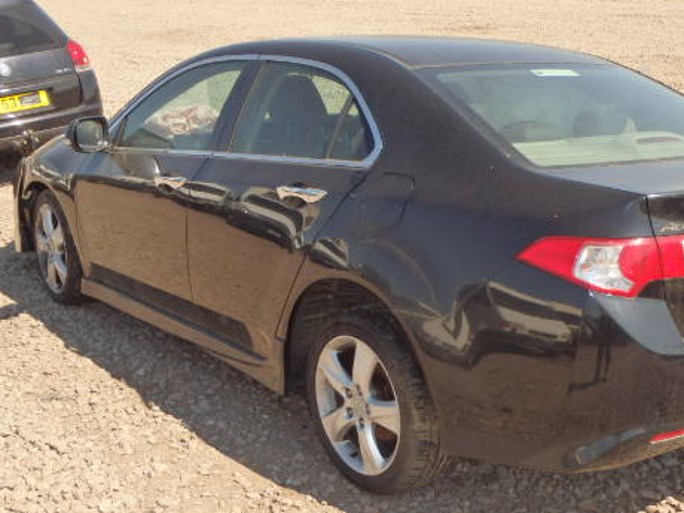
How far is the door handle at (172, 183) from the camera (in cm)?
389.3
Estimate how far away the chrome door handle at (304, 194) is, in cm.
320.5
